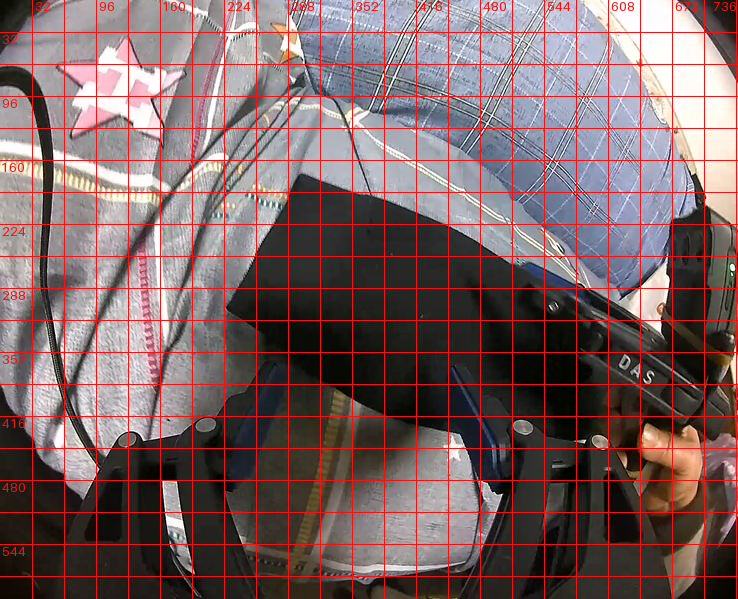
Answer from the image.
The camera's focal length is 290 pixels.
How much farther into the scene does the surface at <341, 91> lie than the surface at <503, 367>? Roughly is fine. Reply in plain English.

16 centimeters, approximately.

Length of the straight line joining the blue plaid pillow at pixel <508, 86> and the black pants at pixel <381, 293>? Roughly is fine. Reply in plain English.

It comes to 41 centimeters.

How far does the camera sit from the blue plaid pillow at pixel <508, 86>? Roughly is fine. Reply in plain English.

Around 31 centimeters.

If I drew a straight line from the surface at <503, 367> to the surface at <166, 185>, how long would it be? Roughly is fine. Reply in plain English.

I get 25 centimeters.

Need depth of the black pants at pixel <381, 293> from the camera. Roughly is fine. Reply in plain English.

The depth is 17 centimeters.

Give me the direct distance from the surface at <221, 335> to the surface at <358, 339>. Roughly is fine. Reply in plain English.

They're about 7 centimeters apart.

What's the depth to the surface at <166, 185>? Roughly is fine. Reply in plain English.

Somewhere near 13 centimeters.

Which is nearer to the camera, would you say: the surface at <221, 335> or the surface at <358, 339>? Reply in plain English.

Pretty sure it's the surface at <221, 335>.

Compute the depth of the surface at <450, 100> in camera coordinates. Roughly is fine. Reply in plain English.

The depth is 34 centimeters.

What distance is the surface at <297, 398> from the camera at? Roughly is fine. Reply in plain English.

Around 14 centimeters.

